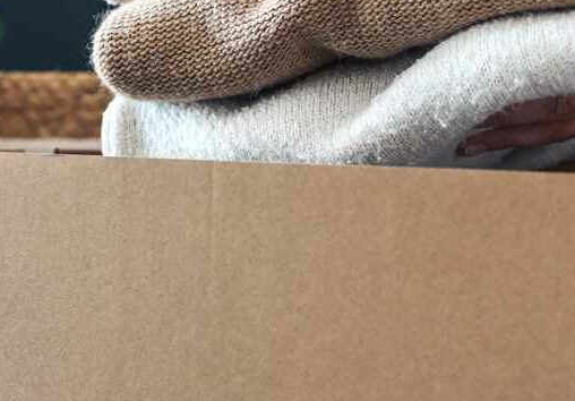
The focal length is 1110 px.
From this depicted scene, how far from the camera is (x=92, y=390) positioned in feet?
1.57

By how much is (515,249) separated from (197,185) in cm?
13

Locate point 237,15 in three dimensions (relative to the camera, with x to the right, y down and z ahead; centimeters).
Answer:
(-2, -8, 48)

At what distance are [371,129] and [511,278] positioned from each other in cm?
11

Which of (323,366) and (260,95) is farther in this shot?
(260,95)

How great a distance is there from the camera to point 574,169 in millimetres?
580

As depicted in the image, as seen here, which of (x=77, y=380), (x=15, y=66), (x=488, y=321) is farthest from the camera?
(x=15, y=66)

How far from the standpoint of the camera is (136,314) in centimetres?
46

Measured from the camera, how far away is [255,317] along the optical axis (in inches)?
17.2

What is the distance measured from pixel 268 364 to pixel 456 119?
0.13 m

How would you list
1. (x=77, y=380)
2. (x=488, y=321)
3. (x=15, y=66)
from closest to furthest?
(x=488, y=321)
(x=77, y=380)
(x=15, y=66)

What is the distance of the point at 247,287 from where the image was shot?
1.43 ft

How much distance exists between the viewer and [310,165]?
41 centimetres

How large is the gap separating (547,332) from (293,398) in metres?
0.10

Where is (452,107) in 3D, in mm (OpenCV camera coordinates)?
(68, -39, 454)

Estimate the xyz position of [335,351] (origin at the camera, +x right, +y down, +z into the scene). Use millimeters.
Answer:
(19, 57, 426)

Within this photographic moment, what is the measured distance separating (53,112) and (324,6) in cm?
56

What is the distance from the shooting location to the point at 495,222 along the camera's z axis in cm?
39

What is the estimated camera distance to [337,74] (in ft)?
1.66

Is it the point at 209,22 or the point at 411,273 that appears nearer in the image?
the point at 411,273

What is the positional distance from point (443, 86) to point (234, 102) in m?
0.12

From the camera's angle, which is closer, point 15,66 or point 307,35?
point 307,35

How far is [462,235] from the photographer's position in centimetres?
40
